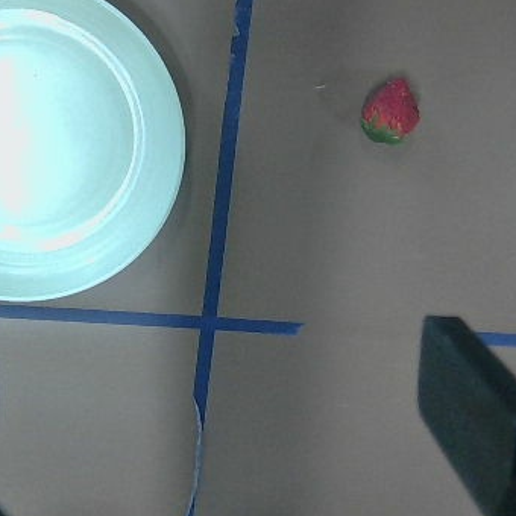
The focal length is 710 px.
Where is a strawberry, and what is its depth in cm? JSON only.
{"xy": [390, 113], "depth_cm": 40.3}
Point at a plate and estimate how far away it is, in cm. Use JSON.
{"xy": [12, 116], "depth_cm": 42.1}
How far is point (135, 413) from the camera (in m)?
0.493
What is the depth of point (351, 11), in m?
0.410
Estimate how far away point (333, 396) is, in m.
0.490
